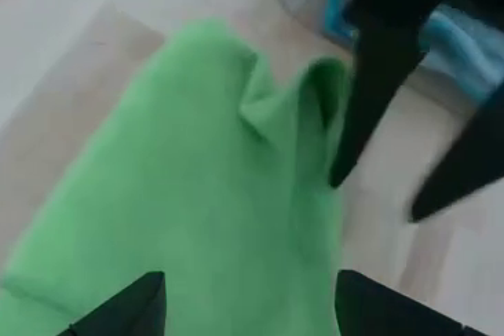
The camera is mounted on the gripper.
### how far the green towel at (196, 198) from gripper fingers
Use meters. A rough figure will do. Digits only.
0.13

